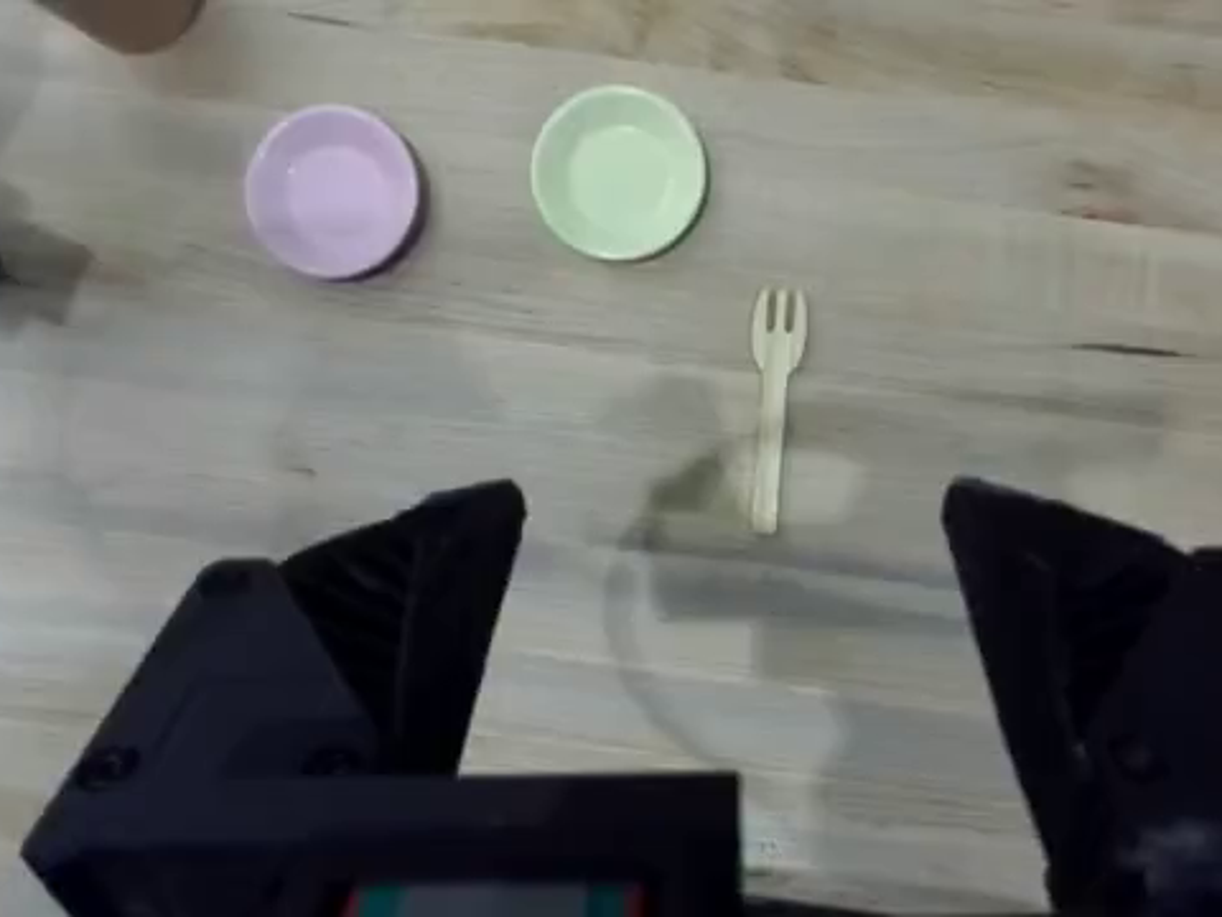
measured depth of the yellow-green plate @ (622, 166):
0.429m
distance from camera to the pink plate @ (334, 182):
0.430m
depth reading for the fork @ (780, 306):
0.430m
breadth of the pink plate @ (334, 182):
0.081m
